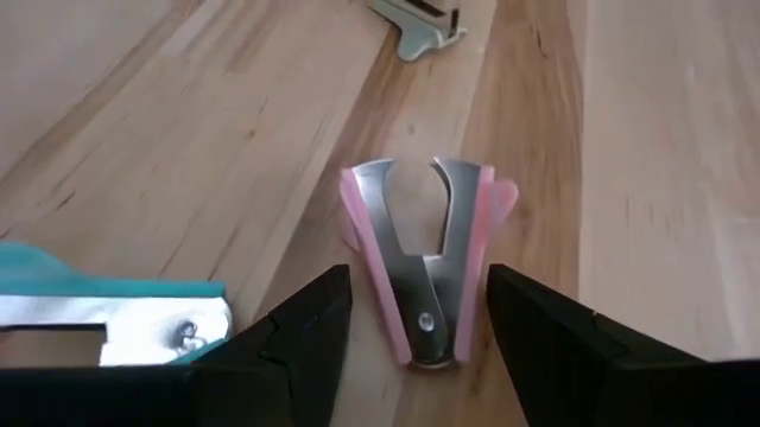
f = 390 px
how should the end effector move to reach the teal staple remover at (164, 318), relative to itself
A: 0.065 m to the left, 0.001 m down and 0.017 m back
B: 0.065 m to the right, 0.001 m down and 0.017 m back
-> A
I'd like the distance from the camera to the pink staple remover at (425, 284).
A: 0.177 m
B: 0.099 m
C: 0.315 m
-> B
